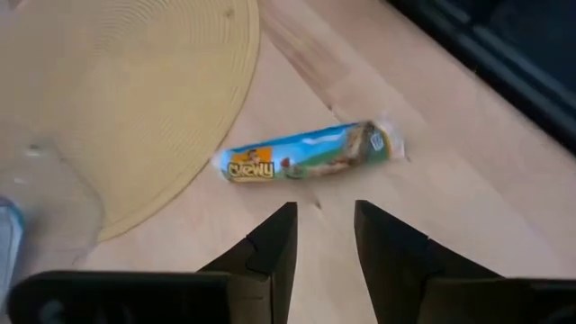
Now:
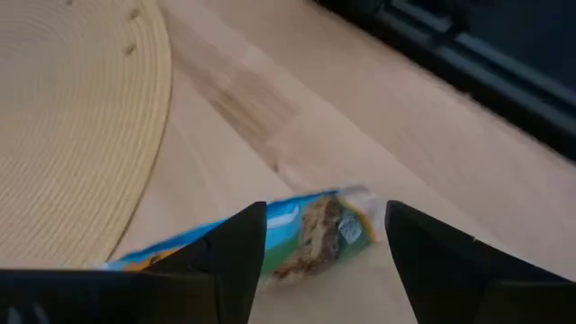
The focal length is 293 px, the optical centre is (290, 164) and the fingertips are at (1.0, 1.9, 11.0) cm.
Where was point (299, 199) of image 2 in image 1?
[345, 126]
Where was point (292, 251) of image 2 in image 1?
[338, 154]
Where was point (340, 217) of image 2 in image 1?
[372, 132]
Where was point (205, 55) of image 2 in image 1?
[286, 24]
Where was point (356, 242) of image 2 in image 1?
[380, 152]
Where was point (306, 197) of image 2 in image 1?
[350, 124]
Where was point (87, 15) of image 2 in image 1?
out of view
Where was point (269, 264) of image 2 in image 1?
[325, 158]
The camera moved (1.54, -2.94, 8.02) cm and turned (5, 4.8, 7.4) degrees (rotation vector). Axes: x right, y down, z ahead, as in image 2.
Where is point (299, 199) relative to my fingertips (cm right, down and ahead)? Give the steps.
Same point in image 1: (345, 126)
Lens distortion: small
With the camera's turn undone = (345, 126) rotated by (-5, -4.8, -7.4) degrees = (316, 147)
Disparity in y = 147 − 199 = -52 px
Pixels from centre = 147 − 164 = -17 px
Depth = (focal length × move down − pixels from centre × move ahead) / disparity = (293 × (-2.94) − (-17) × 8.02) / (-52) = (-861.42 − (-136.34)) / (-52) = -725.08 / (-52) = 13.9 cm
Right of the camera = (x − centre x) × depth / focal length = (299 − 290) × 13.9 / 293 = 0.4 cm
Down from the camera = (y − centre y) × depth / focal length = (199 − 164) × 13.9 / 293 = 1.7 cm
From the fingertips = (right, down, depth) − fingertips = (0.4, 1.7, 13.9) − (1.0, 1.9, 11.0) = (-0.6, -0.2, 2.9) cm
If I closed now, would that point be between the fingertips? no
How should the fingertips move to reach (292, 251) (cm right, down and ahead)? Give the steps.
Same point in image 1: (338, 154)
Lens distortion: small
With the camera's turn undone = (338, 154) rotated by (-5, -4.8, -7.4) degrees = (313, 175)
Disparity in y = 175 − 251 = -76 px
Pixels from centre = 175 − 164 = 11 px
Depth = (focal length × move down − pixels from centre × move ahead) / disparity = (293 × (-2.94) − 11 × 8.02) / (-76) = (-861.42 − 88.22) / (-76) = -949.64 / (-76) = 12.5 cm
Right of the camera = (x − centre x) × depth / focal length = (292 − 290) × 12.5 / 293 = 0.1 cm
Down from the camera = (y − centre y) × depth / focal length = (251 − 164) × 12.5 / 293 = 3.7 cm
From the fingertips = (right, down, depth) − fingertips = (0.1, 3.7, 12.5) − (1.0, 1.9, 11.0) = (-0.9, 1.8, 1.5) cm
If I closed now, would that point be between the fingertips? no
